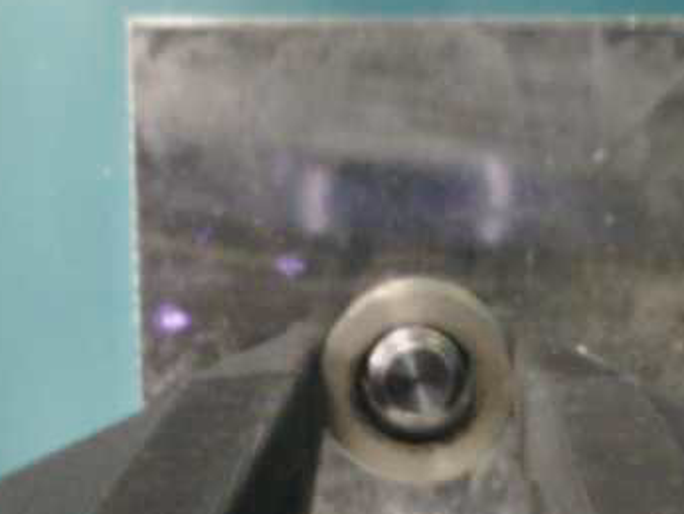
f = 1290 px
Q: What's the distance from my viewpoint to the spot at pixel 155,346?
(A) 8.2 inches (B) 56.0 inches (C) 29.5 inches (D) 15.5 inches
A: A
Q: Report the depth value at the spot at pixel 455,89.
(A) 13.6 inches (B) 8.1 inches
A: B
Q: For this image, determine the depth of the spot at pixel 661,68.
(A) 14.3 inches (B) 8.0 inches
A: B
